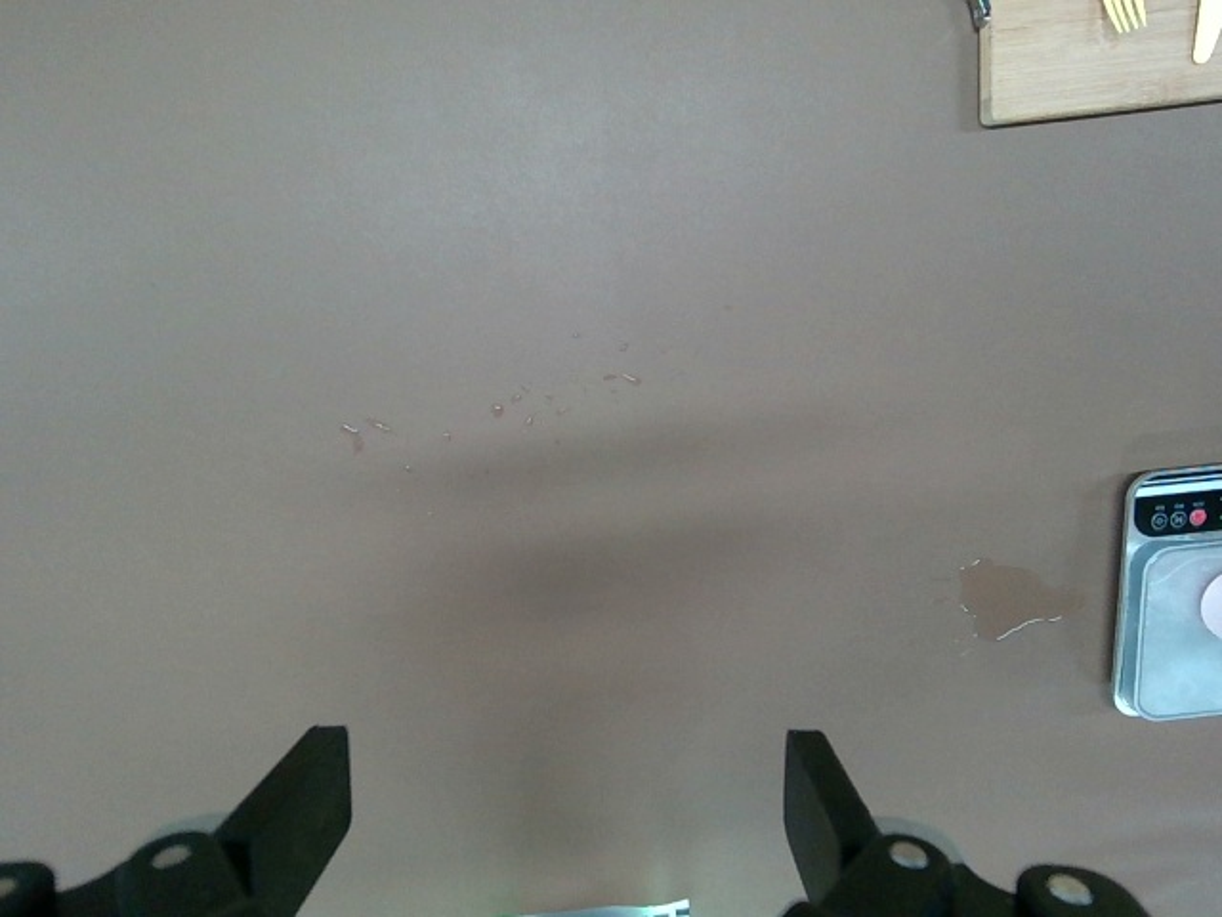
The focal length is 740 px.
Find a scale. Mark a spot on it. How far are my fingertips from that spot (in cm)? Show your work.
Where the fingertips would meet: pixel (570, 746), depth ≈ 16.4 cm
Scale: pixel (1169, 612), depth ≈ 54.7 cm
Forward = object depth − fingertip depth = 54.7 − 16.4 = 38.3 cm
Right of the fingertips ≈ 42.3 cm
Down from the fingertips ≈ 4.6 cm
Straight-line distance = √(forward² + right² + down²) = √(38.3² + 42.3² + 4.6²) = 57.2 cm
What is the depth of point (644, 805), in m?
0.612
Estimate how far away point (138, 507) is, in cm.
53.7
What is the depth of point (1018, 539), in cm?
56.6
